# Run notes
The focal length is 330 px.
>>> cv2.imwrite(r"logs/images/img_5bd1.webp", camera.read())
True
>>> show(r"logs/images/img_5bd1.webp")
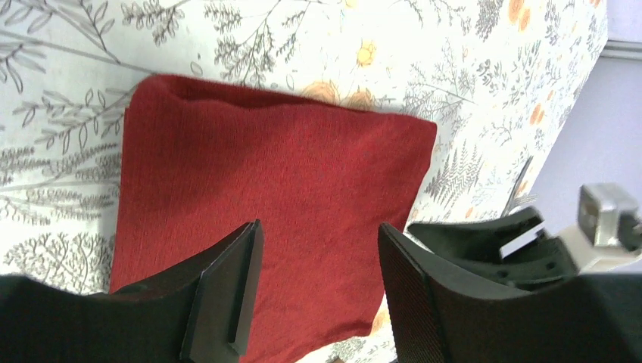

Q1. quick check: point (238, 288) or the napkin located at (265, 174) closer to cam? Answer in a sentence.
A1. Pretty sure it's point (238, 288).

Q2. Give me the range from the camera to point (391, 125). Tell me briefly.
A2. Close to 253 mm.

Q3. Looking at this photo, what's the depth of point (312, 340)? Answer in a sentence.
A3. That's 320 mm.

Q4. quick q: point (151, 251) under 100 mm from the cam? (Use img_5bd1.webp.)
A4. No

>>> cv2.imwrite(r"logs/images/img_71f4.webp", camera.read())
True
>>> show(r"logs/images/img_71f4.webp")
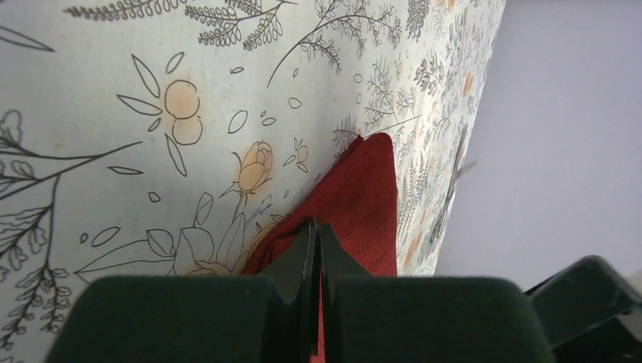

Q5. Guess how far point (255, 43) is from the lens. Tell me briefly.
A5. About 101 mm.

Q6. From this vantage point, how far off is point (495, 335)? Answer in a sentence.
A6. I'd estimate 31 mm.

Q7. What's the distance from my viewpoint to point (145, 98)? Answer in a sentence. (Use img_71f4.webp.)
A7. That's 75 mm.

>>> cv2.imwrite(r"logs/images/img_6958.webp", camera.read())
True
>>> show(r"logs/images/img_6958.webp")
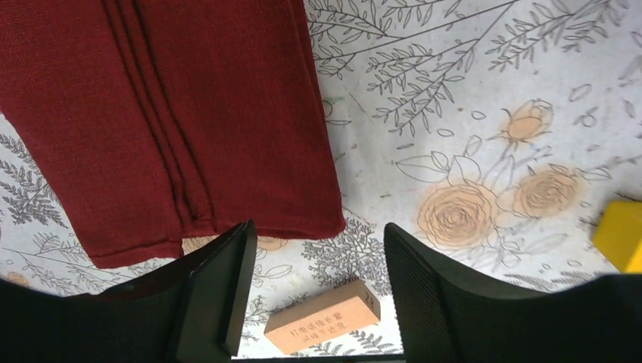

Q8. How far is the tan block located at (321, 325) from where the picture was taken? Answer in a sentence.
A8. I'd say 202 mm.

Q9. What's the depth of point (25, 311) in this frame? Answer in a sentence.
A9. That's 39 mm.

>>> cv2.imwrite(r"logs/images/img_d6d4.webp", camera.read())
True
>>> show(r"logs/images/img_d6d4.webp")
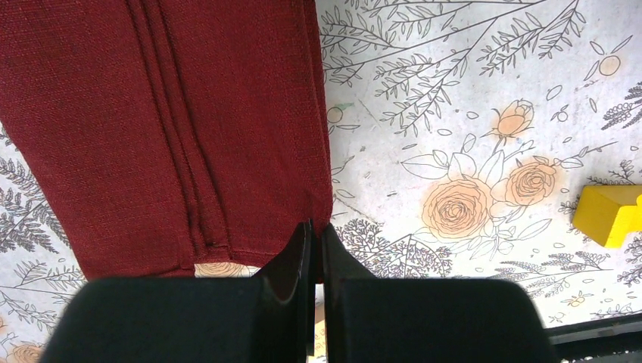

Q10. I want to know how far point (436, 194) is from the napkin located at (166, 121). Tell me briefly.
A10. Around 147 mm, point to point.

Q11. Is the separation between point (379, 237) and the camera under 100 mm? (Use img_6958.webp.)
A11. No

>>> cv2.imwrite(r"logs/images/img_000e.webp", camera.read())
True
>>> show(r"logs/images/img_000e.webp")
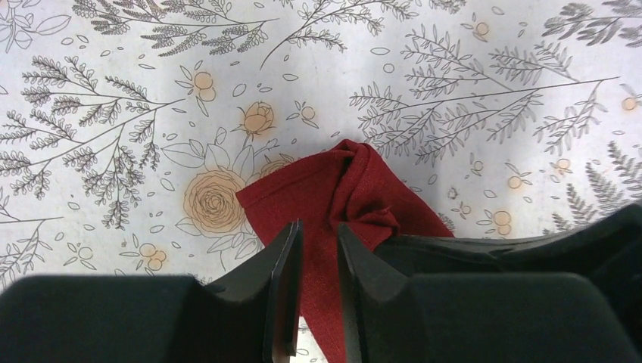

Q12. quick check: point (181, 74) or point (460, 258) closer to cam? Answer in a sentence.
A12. Point (460, 258) is nearer the lens.

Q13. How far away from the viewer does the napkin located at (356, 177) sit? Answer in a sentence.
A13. It's roughly 180 mm from the lens.

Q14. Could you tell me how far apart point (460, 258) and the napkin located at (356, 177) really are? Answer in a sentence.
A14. They're about 72 mm apart.

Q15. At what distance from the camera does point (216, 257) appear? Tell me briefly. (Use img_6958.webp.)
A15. 98 mm.

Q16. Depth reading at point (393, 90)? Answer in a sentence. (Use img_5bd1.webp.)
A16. I'd say 262 mm.

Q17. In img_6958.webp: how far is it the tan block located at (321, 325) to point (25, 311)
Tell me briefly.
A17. 182 mm

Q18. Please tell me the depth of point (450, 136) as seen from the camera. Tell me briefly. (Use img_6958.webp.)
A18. Close to 150 mm.

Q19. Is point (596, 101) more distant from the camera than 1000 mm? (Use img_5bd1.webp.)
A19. No

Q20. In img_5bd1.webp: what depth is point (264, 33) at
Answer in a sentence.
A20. It's about 170 mm away.

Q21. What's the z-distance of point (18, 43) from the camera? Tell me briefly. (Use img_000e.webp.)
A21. Estimated at 182 mm.

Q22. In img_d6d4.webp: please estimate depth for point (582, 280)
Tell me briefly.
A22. About 204 mm from the camera.

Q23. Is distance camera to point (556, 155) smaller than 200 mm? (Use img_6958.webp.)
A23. Yes

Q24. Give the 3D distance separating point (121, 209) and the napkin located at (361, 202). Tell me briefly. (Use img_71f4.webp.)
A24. About 123 mm, straight-line.

